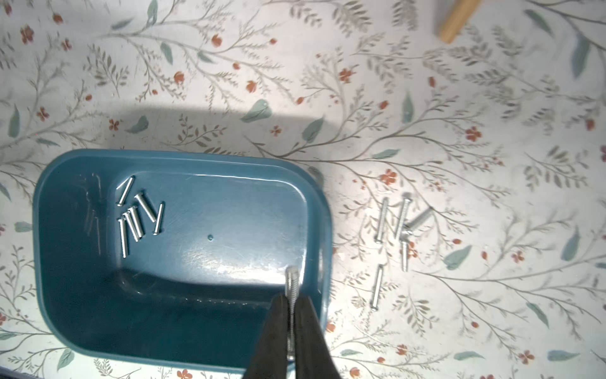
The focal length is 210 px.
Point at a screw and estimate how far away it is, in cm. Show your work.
Position in the image: (139, 198)
Opposite edges: (137, 194), (156, 220)
Span in pixels = sqrt((156 - 137)^2 + (220 - 194)^2) = 32 px
Physical span ≈ 3.3 cm
Depth = focal length * physical span / span in pixels = 210 * 3.3 / 32 = 21.7 cm
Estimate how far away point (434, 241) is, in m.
0.224
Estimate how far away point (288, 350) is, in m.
0.078
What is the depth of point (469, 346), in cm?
23.0
